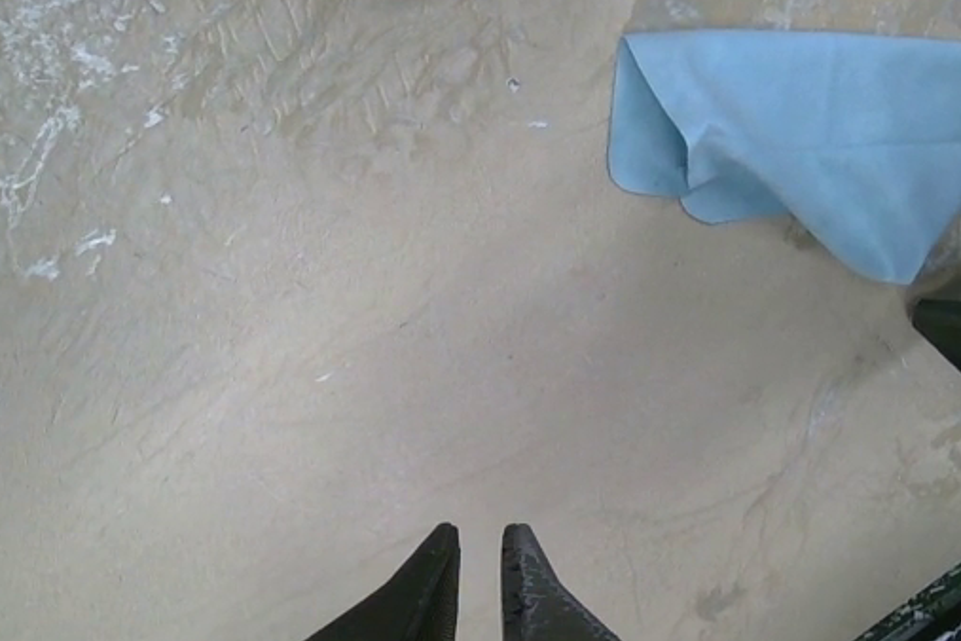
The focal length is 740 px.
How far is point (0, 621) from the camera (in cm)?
25.1
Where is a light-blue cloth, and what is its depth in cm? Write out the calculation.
Pixel: (857, 135)
Edges: (806, 225), (821, 32)
Size in the image = sqrt((821 - 806)^2 + (225 - 32)^2) = 194 px
Physical size ≈ 5.9 cm
Distance = focal length * physical size / size in the image = 740 * 5.9 / 194 = 22.5 cm
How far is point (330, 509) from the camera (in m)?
0.260
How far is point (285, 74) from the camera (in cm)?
20.5
